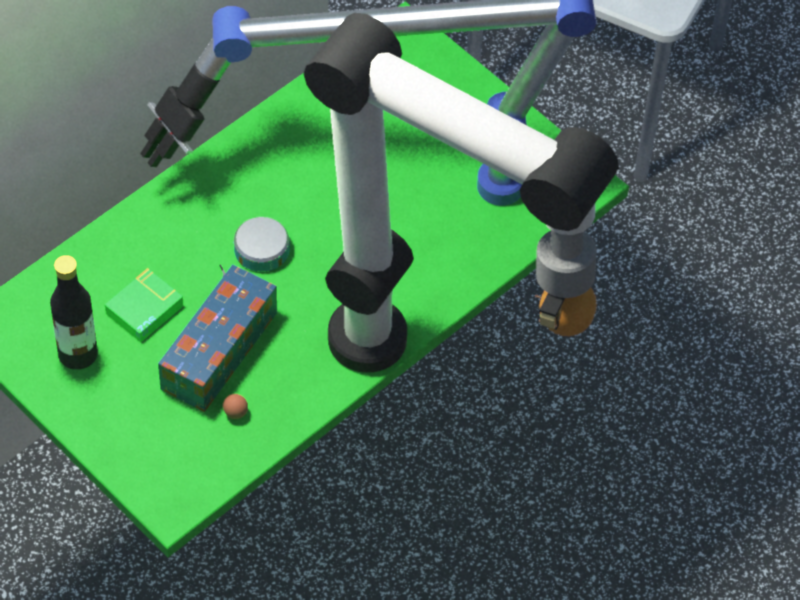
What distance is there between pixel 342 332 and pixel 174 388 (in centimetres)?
26.4

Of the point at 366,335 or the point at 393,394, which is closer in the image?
the point at 366,335

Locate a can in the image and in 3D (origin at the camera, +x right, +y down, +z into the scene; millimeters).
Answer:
(261, 244), at (-211, -84, 3872)

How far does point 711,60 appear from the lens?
5241 mm

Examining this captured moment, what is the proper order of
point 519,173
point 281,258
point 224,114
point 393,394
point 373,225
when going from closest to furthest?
point 519,173, point 373,225, point 281,258, point 224,114, point 393,394

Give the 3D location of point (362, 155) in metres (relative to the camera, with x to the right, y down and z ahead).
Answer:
(-0.050, -0.193, 3.404)

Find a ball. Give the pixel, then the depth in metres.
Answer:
(235, 406), 3.711 metres

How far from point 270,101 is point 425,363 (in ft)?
2.935

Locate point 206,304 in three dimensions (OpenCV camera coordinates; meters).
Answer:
(-0.286, 0.007, 3.763)

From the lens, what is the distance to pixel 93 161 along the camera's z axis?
4.210 meters

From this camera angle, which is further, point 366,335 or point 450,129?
point 366,335

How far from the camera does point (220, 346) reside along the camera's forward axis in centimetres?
372.3

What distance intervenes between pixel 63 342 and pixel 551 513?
4.057ft

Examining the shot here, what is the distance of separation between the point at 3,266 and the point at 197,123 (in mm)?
582

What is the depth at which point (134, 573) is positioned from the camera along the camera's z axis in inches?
178.88

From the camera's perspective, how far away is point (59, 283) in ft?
11.889

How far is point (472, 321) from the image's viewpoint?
15.961 feet

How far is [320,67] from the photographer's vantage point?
3.263 m

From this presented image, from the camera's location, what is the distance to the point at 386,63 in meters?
3.271
